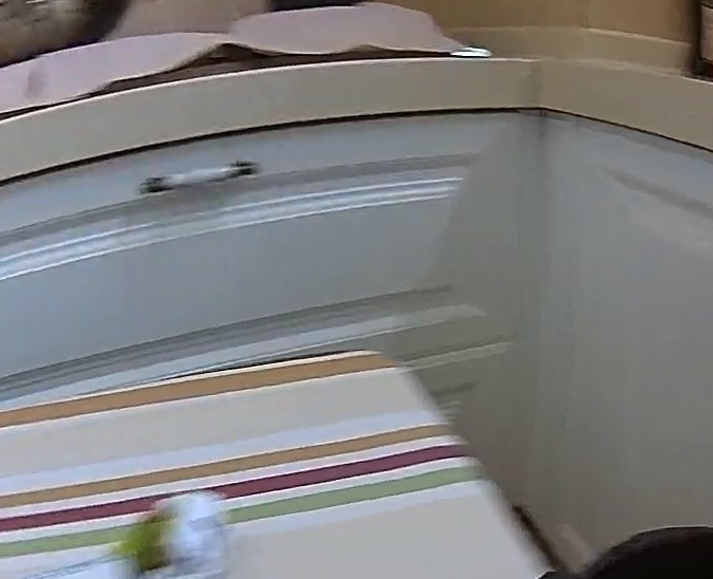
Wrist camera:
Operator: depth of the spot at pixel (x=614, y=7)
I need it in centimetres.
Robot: That's 81.6 cm.
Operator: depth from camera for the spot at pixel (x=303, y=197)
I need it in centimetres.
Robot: Estimated at 71.3 cm.
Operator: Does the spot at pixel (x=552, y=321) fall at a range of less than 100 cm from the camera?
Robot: Yes.
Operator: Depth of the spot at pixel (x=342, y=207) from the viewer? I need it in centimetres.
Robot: Roughly 73.2 cm from the viewpoint.
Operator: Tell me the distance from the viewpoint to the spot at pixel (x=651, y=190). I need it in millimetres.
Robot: Somewhere near 619 mm.
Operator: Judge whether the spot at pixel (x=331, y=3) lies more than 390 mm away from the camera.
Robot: Yes.
